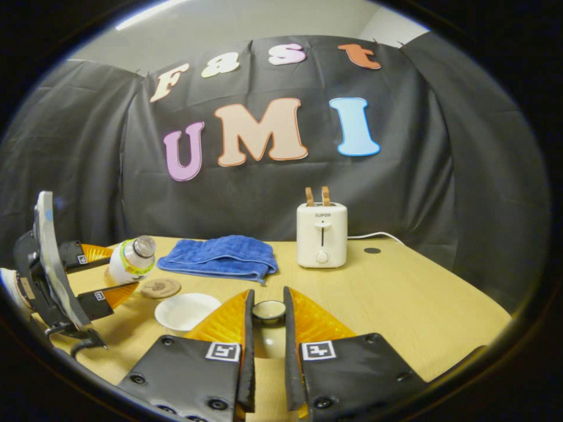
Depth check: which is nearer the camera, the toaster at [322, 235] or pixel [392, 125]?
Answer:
That would be the toaster at [322, 235].
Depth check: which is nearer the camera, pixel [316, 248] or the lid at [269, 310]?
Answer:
That would be the lid at [269, 310].
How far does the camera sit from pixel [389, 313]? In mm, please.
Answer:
224 mm.
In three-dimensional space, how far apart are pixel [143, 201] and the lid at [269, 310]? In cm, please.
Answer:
It comes to 109.8 cm.
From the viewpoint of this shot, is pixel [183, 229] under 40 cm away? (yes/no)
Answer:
no
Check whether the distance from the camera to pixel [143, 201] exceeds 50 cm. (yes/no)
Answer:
yes
